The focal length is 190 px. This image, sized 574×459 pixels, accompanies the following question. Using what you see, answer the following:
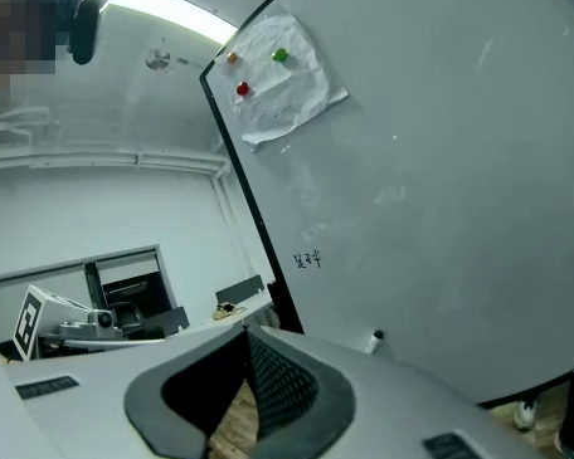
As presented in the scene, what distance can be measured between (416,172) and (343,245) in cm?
14.3

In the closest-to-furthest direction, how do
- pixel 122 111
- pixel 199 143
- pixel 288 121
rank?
pixel 288 121 < pixel 122 111 < pixel 199 143

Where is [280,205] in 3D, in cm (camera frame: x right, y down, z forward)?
(-1.2, -4.3, 34.1)

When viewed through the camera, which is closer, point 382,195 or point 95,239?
point 382,195

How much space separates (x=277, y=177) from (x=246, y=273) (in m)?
2.621

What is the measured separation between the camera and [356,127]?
0.258 metres

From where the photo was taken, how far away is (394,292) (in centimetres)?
25.8

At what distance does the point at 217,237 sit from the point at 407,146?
2.665 metres

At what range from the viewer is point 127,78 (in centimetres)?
131.7

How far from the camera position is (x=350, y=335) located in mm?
297

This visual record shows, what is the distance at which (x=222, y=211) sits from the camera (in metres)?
2.835

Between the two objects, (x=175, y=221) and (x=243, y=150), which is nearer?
(x=243, y=150)

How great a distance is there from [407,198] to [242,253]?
2727 mm

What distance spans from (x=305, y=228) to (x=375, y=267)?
0.125 meters

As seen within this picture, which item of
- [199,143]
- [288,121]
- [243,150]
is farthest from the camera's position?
[199,143]

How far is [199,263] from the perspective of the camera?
226.3cm

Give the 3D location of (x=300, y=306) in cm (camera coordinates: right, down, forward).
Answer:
(2.7, 14.2, 34.2)

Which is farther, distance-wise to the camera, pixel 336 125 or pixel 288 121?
pixel 288 121

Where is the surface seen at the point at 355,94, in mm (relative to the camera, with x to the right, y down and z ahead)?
(107, -196, 249)

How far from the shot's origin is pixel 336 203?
0.290 m

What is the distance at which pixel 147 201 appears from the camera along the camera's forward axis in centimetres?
195.7

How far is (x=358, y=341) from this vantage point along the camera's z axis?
290 millimetres

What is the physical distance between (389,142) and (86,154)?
247.7cm
